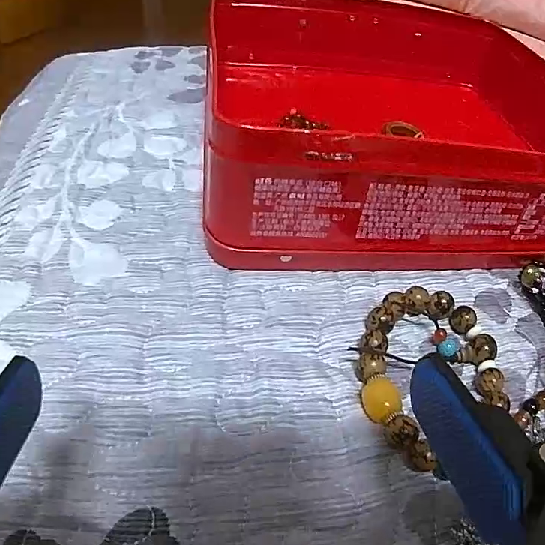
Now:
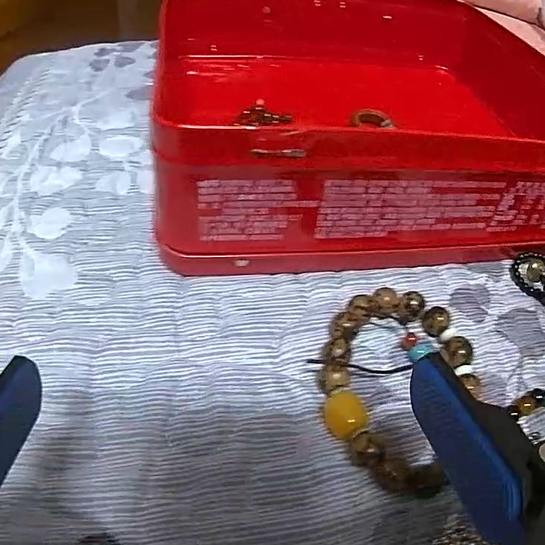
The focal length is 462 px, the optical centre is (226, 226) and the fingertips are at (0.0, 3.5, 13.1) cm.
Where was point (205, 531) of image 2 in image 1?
[251, 505]
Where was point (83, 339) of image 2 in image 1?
[134, 323]
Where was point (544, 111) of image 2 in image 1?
out of view
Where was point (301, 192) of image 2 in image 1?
[346, 193]
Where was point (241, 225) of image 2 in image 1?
[288, 222]
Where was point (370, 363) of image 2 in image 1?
[403, 354]
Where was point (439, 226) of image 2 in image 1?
[468, 232]
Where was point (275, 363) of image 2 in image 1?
[316, 351]
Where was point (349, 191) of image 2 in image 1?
[389, 195]
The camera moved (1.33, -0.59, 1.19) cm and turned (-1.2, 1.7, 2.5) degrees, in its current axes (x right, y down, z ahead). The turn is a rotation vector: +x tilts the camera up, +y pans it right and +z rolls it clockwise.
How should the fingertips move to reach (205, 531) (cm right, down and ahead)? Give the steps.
In image 1: (251, 505)
Lens distortion: too large to triangulate
Depth by eye ≈ 11.3 cm
Right of the camera ≈ -0.6 cm
Down from the camera ≈ 8.9 cm
From the fingertips = (right, down, depth) − fingertips = (-0.6, 8.9, 11.3) − (0.0, 3.5, 13.1) = (-0.6, 5.4, -1.8) cm
Is that point where the fingertips would close? no
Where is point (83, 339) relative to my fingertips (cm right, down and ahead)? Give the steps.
In image 1: (134, 323)
Lens distortion: too large to triangulate
Depth by eye ≈ 16.0 cm
Right of the camera ≈ -5.2 cm
Down from the camera ≈ 4.1 cm
From the fingertips = (right, down, depth) − fingertips = (-5.2, 4.1, 16.0) − (0.0, 3.5, 13.1) = (-5.2, 0.6, 2.9) cm
Is that point where the fingertips would close? no
